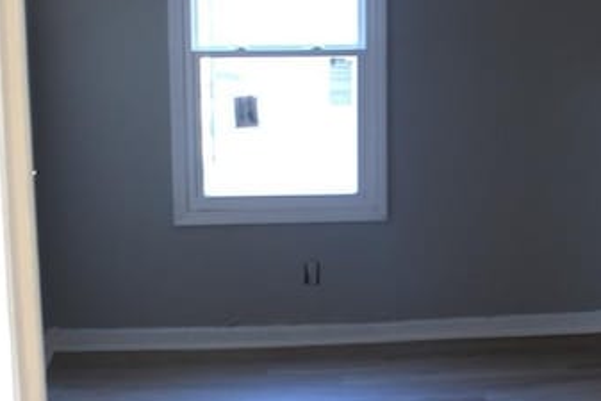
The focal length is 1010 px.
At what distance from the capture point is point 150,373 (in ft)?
14.4

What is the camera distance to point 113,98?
456 cm

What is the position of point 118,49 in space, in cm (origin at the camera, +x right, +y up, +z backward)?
(-80, 67, -453)

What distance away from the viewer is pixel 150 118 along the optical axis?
458cm

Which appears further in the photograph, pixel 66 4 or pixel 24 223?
pixel 66 4

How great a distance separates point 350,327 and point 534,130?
127 cm

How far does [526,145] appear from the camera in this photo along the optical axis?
4.71 m

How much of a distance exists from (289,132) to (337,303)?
2.77ft

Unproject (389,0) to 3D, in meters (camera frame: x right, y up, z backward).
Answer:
(0.40, 0.90, -4.54)

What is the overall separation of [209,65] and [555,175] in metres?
1.70

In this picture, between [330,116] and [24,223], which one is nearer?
[24,223]

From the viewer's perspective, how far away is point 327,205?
4692mm

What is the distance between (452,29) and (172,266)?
66.6 inches

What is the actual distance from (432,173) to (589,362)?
1116 millimetres

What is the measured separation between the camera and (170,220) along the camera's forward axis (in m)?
4.66

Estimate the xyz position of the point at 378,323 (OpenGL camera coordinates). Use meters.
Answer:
(0.38, -0.59, -4.78)

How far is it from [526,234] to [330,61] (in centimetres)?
125

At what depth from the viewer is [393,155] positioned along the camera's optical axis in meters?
4.67

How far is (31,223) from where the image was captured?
3.25 feet

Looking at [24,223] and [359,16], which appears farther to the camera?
[359,16]

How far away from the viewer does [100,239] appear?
4.66 metres
